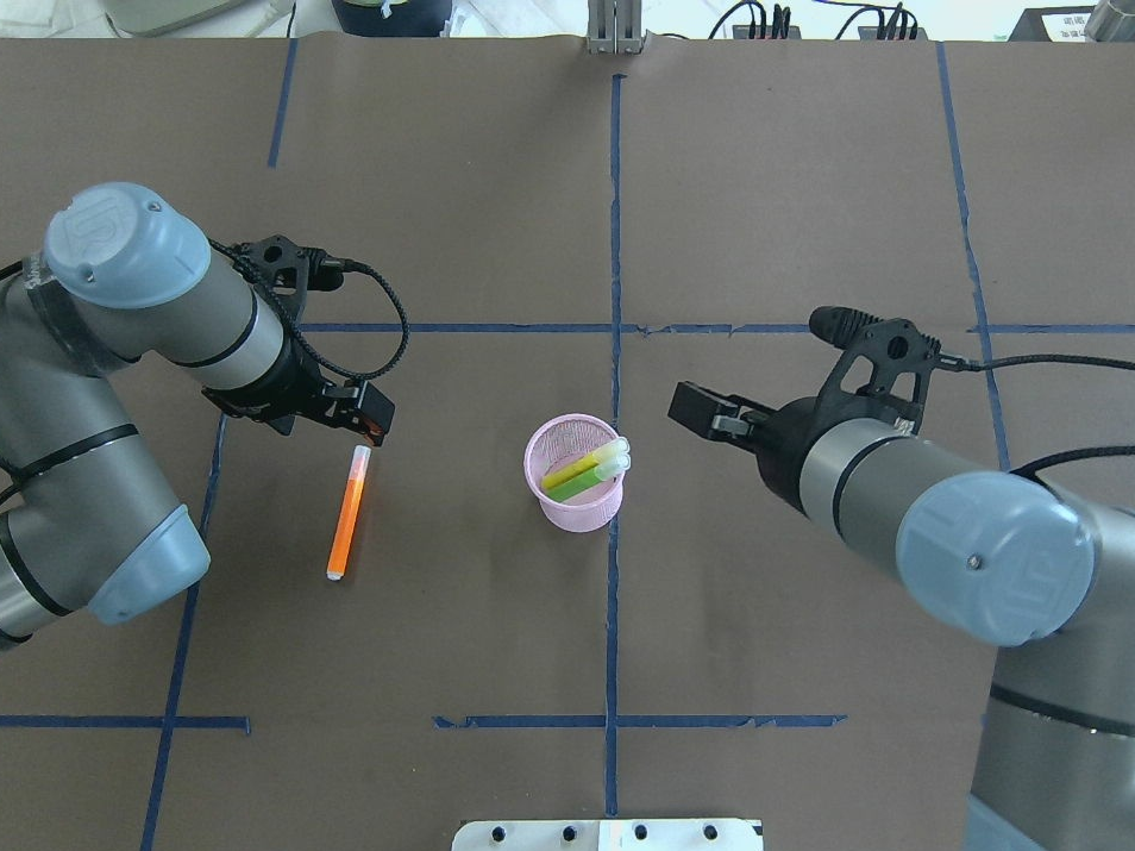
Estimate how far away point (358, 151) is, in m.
0.978
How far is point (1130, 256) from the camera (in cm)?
93.3
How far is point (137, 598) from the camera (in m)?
0.515
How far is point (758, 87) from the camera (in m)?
1.021
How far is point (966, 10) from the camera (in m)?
1.201
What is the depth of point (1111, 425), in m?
0.861
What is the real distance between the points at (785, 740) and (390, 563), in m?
0.406
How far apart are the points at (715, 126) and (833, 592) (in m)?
0.559
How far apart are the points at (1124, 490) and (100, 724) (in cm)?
99.9
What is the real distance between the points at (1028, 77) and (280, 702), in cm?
109.0
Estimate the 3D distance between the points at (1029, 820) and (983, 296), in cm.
63.2
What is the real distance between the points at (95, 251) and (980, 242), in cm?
84.5
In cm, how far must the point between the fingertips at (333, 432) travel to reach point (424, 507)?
11.4
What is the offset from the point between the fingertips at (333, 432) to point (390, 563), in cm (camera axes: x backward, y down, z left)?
-2.4, 12.7, -4.7
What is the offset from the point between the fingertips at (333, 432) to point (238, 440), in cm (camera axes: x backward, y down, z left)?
-6.8, 0.9, 12.2
